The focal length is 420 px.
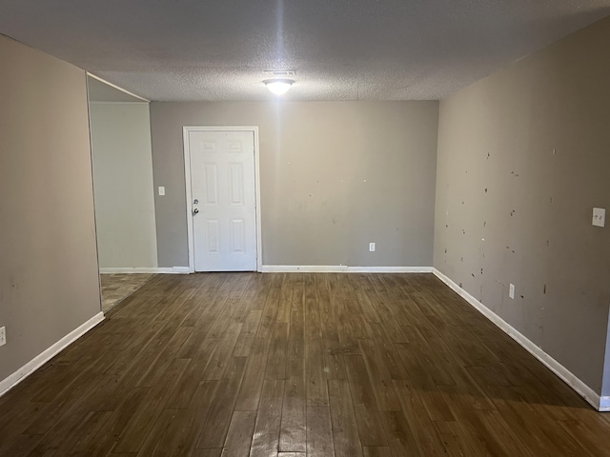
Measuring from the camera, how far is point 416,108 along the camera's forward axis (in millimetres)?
5516

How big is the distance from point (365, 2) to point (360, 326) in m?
2.65

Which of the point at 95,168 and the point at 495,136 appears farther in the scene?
the point at 95,168

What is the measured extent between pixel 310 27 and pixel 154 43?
3.64ft

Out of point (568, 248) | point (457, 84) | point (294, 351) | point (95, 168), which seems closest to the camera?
point (568, 248)

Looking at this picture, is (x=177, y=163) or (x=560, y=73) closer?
(x=560, y=73)

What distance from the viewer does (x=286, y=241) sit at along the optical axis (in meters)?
5.78

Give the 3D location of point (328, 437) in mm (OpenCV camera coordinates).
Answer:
(124, 1114, 2248)

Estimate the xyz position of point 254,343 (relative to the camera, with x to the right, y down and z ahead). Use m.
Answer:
(-0.42, 0.94, 3.47)

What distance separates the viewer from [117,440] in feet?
7.32

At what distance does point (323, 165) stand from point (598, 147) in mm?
3482

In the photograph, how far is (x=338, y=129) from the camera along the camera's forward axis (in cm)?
556

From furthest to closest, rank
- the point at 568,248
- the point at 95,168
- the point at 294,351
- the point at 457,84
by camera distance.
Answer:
the point at 95,168
the point at 457,84
the point at 294,351
the point at 568,248

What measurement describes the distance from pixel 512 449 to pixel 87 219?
360 cm

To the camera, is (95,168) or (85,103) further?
(95,168)

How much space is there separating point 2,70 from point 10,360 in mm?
1872

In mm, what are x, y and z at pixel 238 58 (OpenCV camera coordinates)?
(-514, -1320, 3275)

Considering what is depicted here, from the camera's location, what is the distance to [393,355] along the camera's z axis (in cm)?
323

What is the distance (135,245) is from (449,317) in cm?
408

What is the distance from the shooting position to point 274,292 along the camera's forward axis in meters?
4.89

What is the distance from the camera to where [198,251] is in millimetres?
5781

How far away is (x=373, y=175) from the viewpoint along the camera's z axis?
18.5 ft

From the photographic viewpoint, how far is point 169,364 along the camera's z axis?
3.11m
